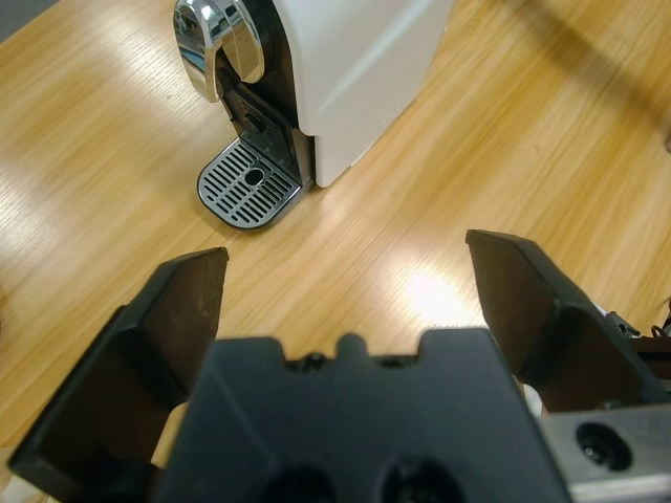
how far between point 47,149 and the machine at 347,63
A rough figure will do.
The distance is about 34 cm.
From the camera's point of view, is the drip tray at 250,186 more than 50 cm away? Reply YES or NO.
NO
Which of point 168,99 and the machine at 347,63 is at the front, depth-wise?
The machine at 347,63.
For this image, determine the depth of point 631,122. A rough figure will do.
40 cm or so.
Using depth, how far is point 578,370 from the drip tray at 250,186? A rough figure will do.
I'd say 29 cm.
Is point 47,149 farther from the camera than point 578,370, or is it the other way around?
I'd go with point 47,149.
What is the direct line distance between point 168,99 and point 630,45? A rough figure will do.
Looks like 64 cm.
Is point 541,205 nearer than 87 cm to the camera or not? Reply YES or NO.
YES
